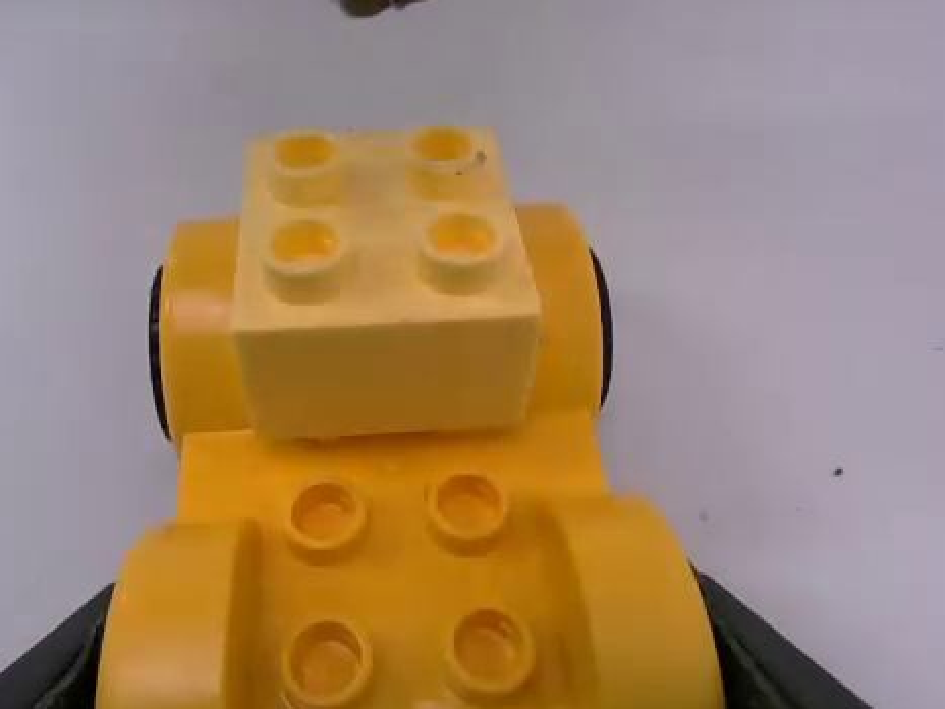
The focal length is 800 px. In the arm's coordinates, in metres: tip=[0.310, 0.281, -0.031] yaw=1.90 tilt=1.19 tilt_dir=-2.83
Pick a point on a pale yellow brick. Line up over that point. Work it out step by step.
Pale yellow brick: at (387, 324)
Spot straight below the gripper: (413, 624)
Error right in the picture ≈ -0.003 m
Error up in the picture ≈ 0.019 m
Picture right, in the arm's axes = (cos(yaw), sin(yaw)) = (cos(1.90), sin(1.90)) = (-0.323, 0.946)
Picture up, in the arm's axes = (-sin(yaw), cos(yaw)) = (-0.946, -0.323)
Move = error right · picture right + error up · picture up = -0.003 · (-0.323, 0.946) + 0.019 · (-0.946, -0.323) = (-0.017, -0.009) m
Goal = tip + move = (0.310, 0.281) + (-0.017, -0.009) = (0.293, 0.272) m
Distance to move = √((-0.017)² + (-0.009)²) = 0.019 m
Lined up to begin with (within 0.02 m)? 0.019 < 0.02, so yes
